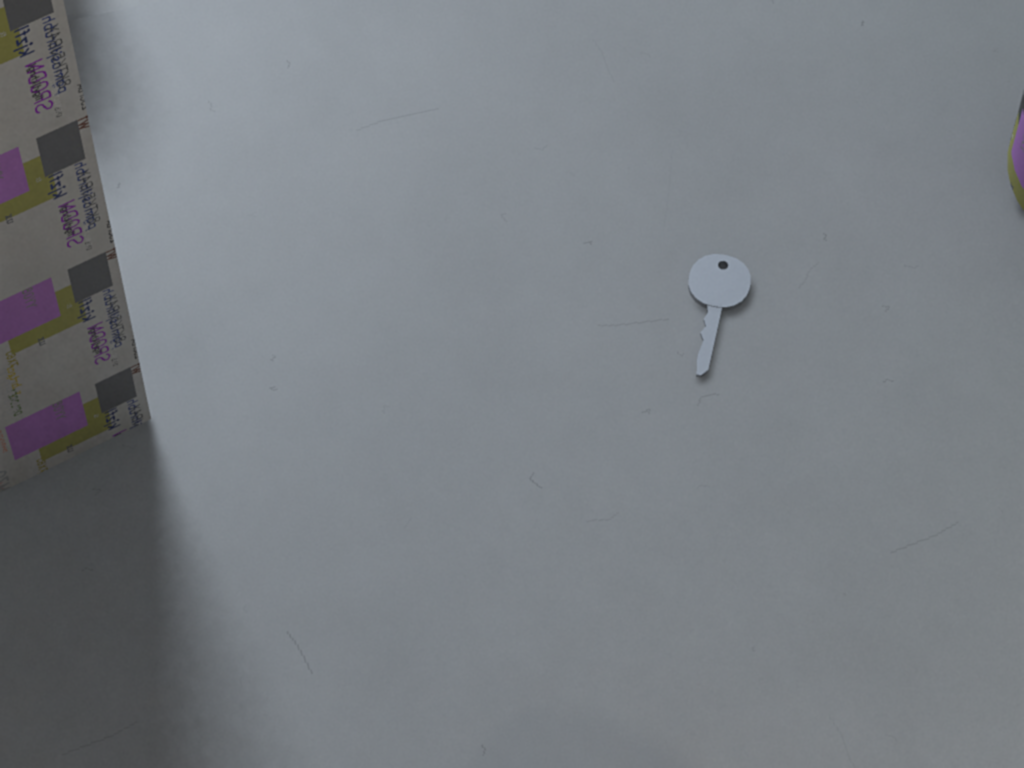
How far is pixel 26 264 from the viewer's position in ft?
3.160

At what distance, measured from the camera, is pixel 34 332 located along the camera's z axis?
0.998 meters

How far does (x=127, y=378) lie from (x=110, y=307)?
50 mm

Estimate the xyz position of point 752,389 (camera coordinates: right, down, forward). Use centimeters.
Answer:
(9.0, 0.2, 109.4)

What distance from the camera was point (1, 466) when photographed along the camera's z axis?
105.6cm

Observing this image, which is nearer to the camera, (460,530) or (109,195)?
(460,530)

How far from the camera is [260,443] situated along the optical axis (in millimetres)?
1081

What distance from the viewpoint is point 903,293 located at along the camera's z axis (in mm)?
1115

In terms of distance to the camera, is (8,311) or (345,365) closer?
(8,311)

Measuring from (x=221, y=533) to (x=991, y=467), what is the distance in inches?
11.17

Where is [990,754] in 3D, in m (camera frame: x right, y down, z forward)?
(0.167, 0.129, 1.021)

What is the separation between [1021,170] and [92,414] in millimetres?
363

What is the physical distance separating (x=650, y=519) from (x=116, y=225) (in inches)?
9.43

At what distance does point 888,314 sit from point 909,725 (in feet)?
0.553

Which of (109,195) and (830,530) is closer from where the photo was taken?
(830,530)

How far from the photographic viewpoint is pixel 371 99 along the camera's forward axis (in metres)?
1.159

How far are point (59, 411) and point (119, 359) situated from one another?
0.030 meters

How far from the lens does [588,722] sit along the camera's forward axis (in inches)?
40.41

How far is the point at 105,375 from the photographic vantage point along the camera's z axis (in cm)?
104.4

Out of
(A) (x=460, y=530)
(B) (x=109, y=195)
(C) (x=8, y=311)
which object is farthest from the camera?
(B) (x=109, y=195)

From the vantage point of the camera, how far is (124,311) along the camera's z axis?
1017 mm

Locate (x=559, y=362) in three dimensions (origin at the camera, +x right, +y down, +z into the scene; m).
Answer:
(0.018, -0.008, 1.099)

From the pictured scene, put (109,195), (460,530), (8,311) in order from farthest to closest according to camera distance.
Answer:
(109,195)
(460,530)
(8,311)
